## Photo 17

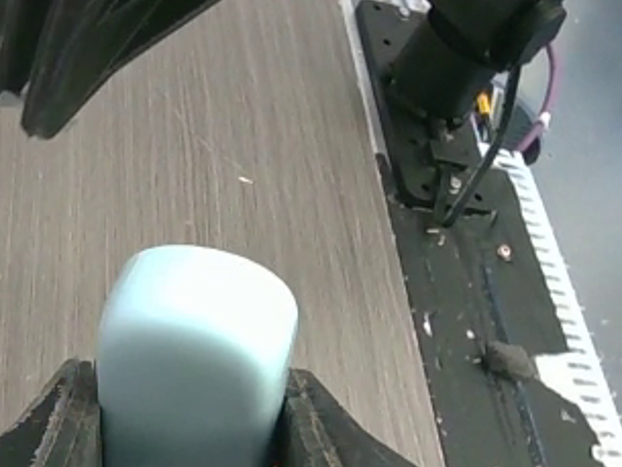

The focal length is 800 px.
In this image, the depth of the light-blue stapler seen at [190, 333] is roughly 10.9 centimeters.
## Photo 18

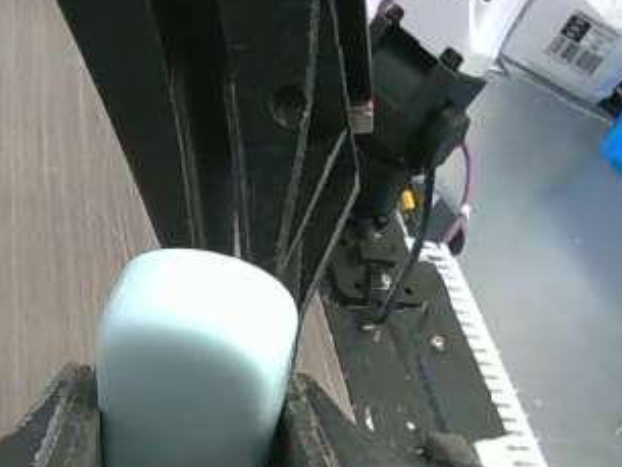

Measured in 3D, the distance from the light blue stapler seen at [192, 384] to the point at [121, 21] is 9.8 centimeters.
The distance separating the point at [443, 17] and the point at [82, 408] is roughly 42.8 centimeters.
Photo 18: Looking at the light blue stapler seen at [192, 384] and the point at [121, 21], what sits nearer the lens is the light blue stapler seen at [192, 384].
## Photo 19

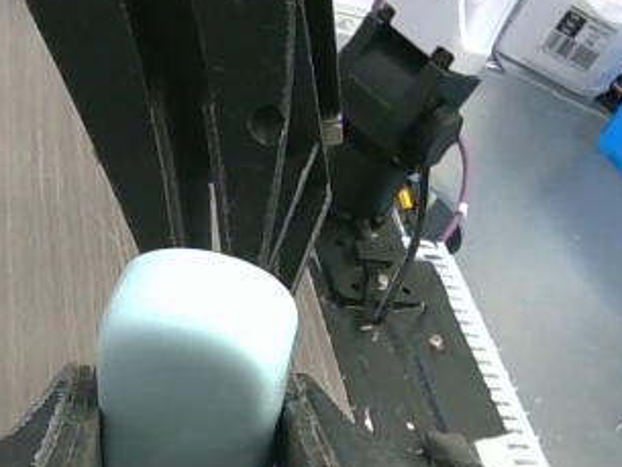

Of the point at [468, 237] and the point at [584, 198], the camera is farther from the point at [584, 198].
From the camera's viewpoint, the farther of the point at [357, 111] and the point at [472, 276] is the point at [472, 276].
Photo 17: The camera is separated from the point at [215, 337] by 10.9 centimeters.
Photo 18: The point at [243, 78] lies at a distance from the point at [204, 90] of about 2.0 centimeters.
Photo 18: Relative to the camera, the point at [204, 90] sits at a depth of 20.1 centimeters.
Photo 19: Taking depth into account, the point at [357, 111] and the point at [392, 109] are 2.5 centimeters apart.
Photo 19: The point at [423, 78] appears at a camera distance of 50.2 centimeters.
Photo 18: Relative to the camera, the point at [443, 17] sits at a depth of 49.6 centimeters.
